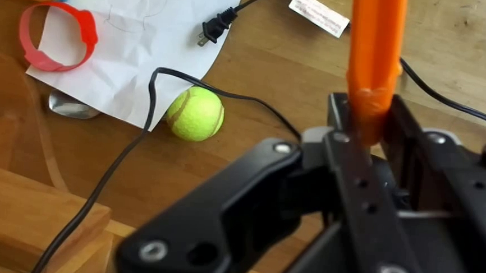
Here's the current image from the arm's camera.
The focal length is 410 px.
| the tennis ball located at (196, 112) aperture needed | 0.06 meters |
